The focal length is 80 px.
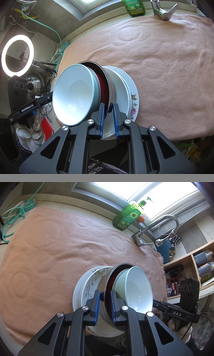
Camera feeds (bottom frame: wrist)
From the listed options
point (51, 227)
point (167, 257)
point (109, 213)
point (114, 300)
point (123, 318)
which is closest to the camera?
point (123, 318)

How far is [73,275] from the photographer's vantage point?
204mm

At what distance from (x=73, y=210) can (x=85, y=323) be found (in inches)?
18.40

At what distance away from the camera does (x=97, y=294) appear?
0.355 feet

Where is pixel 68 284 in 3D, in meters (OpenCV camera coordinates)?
(-0.092, 0.035, 0.189)

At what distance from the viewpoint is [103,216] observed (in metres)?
0.435

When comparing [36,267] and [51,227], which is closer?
[36,267]

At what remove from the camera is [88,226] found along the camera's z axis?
0.288m

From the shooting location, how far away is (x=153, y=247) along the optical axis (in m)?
0.662

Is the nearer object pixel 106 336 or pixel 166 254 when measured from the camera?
pixel 106 336

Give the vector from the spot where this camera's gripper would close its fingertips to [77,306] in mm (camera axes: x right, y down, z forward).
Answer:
(-60, 43, 28)

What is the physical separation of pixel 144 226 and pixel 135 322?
28.06 inches

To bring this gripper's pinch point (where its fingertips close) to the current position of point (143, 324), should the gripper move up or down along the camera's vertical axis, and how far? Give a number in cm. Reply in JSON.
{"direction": "down", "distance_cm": 2.0}

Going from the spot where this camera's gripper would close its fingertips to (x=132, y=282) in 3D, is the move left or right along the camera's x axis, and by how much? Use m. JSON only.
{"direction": "right", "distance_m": 0.055}

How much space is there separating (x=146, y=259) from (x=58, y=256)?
1.522ft

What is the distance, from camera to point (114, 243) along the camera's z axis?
13.14 inches

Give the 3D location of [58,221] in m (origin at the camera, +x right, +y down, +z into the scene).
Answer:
(-0.167, -0.177, 0.220)

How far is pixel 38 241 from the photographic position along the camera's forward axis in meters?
0.166

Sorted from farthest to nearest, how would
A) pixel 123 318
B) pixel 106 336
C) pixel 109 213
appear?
pixel 109 213, pixel 106 336, pixel 123 318

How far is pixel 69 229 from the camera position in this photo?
0.772 ft

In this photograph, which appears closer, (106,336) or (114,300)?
(114,300)

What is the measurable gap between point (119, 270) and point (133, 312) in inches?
3.57

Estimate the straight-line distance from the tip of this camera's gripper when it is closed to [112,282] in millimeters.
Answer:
19

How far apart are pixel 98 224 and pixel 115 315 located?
357 mm

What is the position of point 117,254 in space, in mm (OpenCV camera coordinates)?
(45, -62, 315)

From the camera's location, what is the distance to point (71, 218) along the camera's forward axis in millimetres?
253

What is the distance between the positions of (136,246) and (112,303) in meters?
0.418
